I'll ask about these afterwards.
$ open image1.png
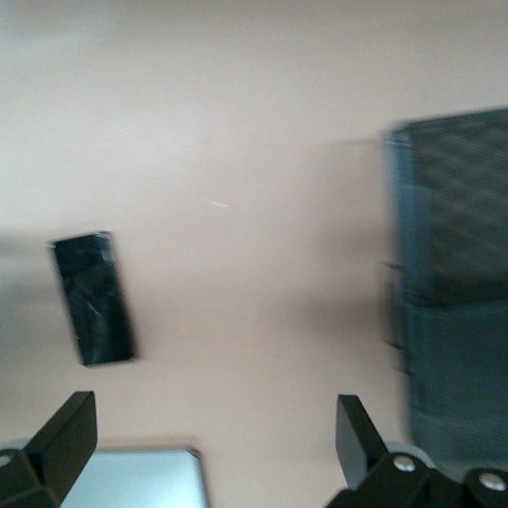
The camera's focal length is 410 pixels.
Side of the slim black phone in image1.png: left.
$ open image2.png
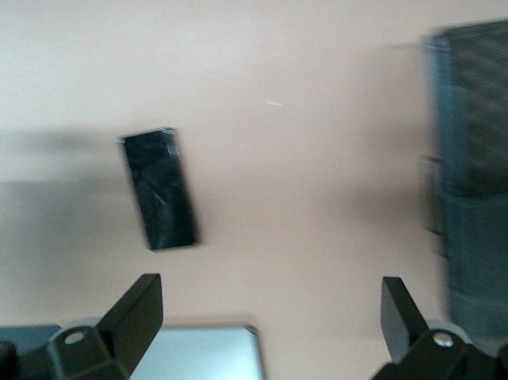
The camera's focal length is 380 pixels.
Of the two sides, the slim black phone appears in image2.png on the left.
